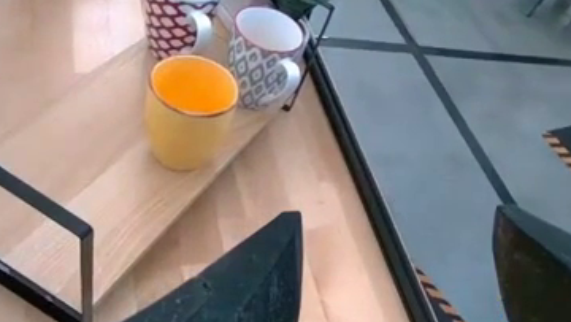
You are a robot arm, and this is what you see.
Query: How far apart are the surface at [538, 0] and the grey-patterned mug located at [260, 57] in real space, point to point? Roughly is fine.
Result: 3.00 metres.
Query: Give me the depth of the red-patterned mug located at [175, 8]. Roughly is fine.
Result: 0.59 metres.
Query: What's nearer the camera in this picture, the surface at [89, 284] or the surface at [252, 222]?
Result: The surface at [89, 284].
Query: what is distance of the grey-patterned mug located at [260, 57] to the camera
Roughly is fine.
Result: 0.58 metres.
